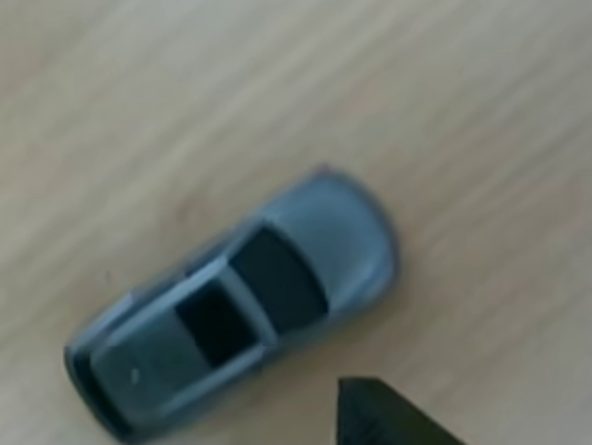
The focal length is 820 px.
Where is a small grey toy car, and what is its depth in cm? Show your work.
Pixel: (309, 261)
Opposite edges: (84, 400), (383, 213)
Size in pixels = √((383 - 84)² + (400 - 213)²) = 353 px
Actual size ≈ 6.5 cm
Distance from the camera = focal length × actual size / size in pixels = 820 × 6.5 / 353 = 15.1 cm
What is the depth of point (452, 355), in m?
0.159
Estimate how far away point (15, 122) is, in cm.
17.4
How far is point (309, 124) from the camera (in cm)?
16.5
